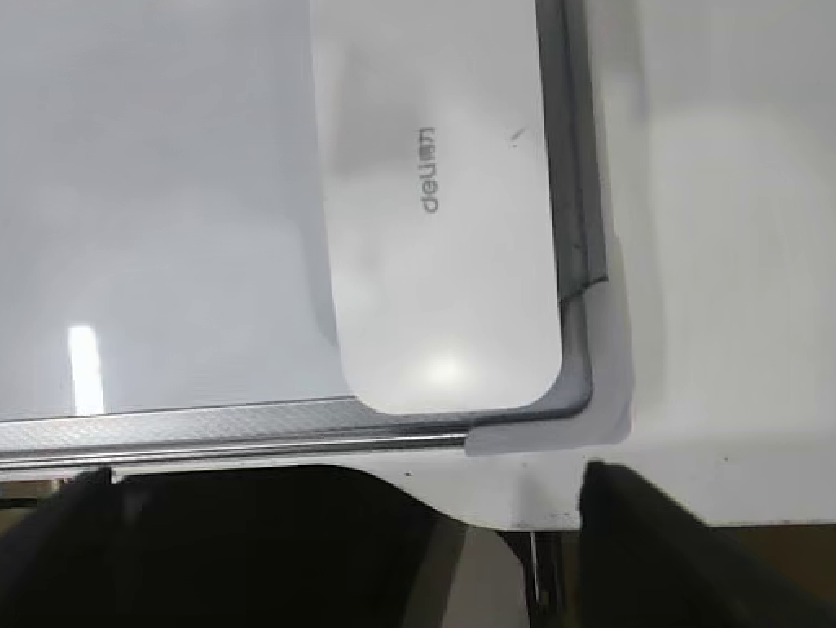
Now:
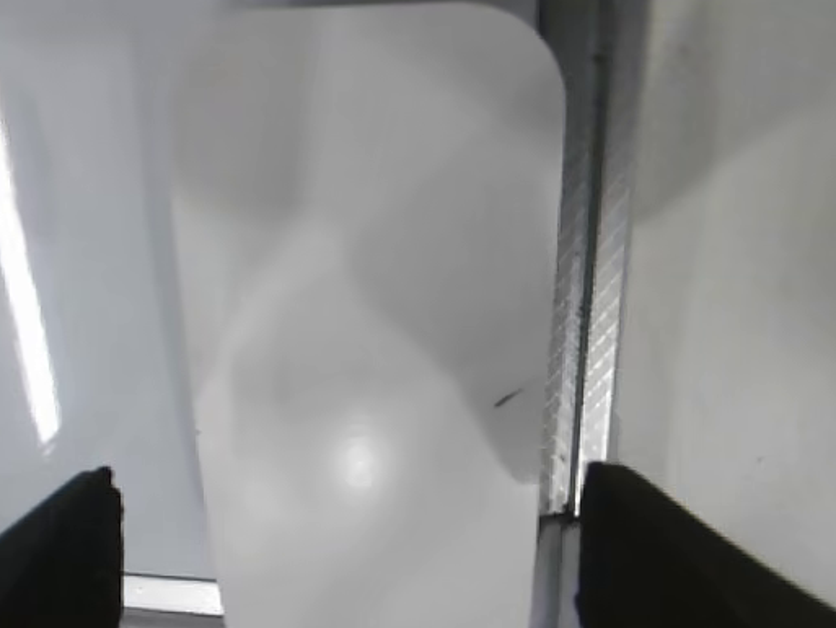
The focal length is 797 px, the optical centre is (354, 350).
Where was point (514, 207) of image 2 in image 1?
[508, 16]
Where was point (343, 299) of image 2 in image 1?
[411, 90]
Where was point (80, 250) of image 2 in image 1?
[235, 159]
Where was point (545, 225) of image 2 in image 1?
[528, 23]
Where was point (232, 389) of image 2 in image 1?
[343, 165]
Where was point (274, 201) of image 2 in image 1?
[367, 39]
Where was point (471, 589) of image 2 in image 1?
[514, 300]
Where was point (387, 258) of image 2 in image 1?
[436, 59]
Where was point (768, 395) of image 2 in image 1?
[717, 194]
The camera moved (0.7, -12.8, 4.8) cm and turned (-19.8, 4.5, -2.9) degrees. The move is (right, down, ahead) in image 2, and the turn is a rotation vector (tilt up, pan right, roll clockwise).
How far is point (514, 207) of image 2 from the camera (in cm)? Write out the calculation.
Same point in image 1: (508, 16)
Lens distortion: small
Without the rotation = (508, 16) rotated by (19.8, -4.5, 2.9) degrees = (502, -362)
Disparity in y = -362 - 207 = -569 px
Pixels from centre = -362 - 350 = -712 px
Depth = (focal length * move down - pixels from centre * move ahead) / disparity = (797 * (-12.8) - (-712) * 4.8) / (-569) = (-10201.6 - (-3417.6)) / (-569) = -6784 / (-569) = 11.9 cm
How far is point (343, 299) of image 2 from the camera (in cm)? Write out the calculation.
Same point in image 1: (411, 90)
Lens distortion: small
Without the rotation = (411, 90) rotated by (19.8, -4.5, 2.9) degrees = (376, -265)
Disparity in y = -265 - 299 = -564 px
Pixels from centre = -265 - 350 = -615 px
Depth = (focal length * move down - pixels from centre * move ahead) / disparity = (797 * (-12.8) - (-615) * 4.8) / (-564) = (-10201.6 - (-2952)) / (-564) = -7249.6 / (-564) = 12.9 cm
